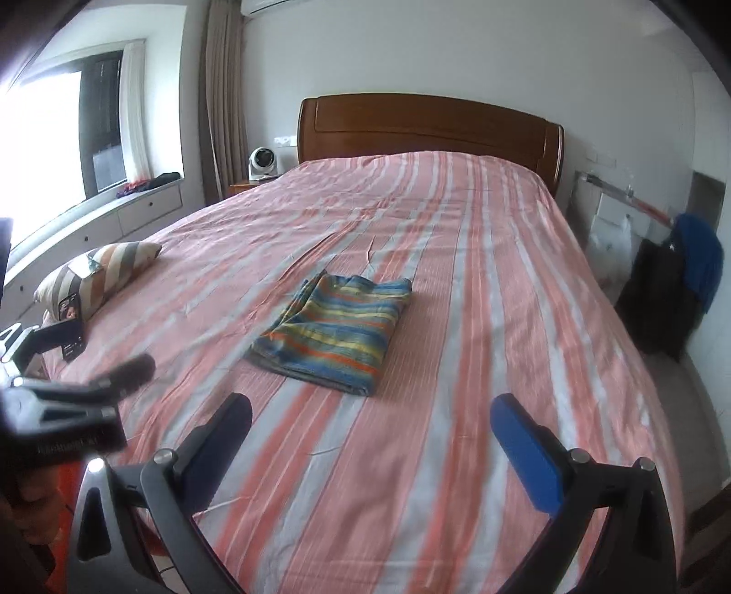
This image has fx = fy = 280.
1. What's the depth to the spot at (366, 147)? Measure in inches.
62.8 inches
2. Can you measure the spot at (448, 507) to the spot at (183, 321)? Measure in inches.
19.2 inches
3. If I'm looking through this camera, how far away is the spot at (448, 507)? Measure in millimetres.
219 millimetres
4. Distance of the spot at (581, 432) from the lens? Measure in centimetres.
27.1 centimetres
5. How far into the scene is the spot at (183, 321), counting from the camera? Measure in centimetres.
42.3 centimetres
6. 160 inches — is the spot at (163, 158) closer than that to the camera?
Yes
